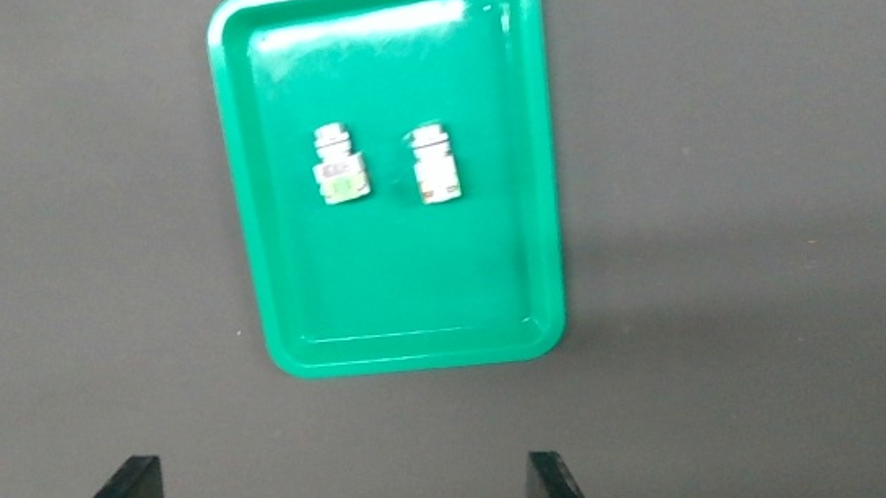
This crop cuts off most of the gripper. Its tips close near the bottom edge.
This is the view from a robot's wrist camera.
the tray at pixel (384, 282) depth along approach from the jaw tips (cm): 40.8
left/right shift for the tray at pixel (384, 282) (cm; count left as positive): -0.7
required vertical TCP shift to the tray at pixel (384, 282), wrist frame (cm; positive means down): -0.4
